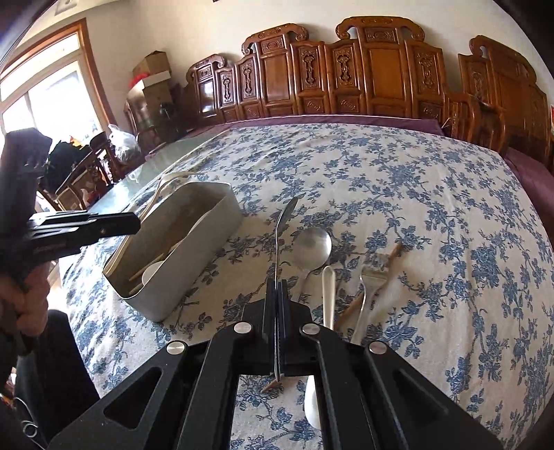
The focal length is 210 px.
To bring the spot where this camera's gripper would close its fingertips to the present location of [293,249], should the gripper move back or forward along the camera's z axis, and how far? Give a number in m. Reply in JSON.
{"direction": "forward", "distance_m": 0.118}

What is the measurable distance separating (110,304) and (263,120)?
134.5 centimetres

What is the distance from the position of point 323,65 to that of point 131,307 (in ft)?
4.59

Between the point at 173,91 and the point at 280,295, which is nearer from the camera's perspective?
the point at 280,295

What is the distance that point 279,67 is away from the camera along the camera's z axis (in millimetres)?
1092

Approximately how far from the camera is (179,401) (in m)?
0.05

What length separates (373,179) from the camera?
0.32m

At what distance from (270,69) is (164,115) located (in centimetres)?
108.0

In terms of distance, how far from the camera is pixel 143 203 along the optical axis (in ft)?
1.54

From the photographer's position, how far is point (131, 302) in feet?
0.58

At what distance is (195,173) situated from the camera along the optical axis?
0.49 m

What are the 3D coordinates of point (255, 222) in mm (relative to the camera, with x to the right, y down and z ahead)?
(-29, -16, 303)

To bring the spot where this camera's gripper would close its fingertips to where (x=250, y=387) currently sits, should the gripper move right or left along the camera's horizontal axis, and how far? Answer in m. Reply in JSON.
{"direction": "left", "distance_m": 0.022}

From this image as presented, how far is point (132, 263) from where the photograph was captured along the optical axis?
26.8 cm

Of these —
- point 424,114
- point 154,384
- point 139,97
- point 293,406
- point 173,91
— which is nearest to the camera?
point 154,384

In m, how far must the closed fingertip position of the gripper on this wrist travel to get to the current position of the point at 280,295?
0.02

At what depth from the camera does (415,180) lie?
294 millimetres

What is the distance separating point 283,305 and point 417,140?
21.10 inches

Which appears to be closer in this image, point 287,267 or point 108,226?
point 108,226

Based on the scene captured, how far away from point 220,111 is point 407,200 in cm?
170.8

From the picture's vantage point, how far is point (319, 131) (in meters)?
0.54

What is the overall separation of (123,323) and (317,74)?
141.0 centimetres

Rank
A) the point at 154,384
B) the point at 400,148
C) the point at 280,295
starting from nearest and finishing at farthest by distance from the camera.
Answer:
1. the point at 154,384
2. the point at 280,295
3. the point at 400,148

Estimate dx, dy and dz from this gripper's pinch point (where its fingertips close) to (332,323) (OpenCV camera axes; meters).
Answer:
(0.047, 0.040, 0.037)

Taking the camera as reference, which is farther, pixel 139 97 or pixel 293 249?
pixel 139 97

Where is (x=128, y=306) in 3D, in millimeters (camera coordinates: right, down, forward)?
(-207, 102, 235)

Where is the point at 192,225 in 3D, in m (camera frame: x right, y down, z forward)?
(-0.136, -0.013, 0.330)
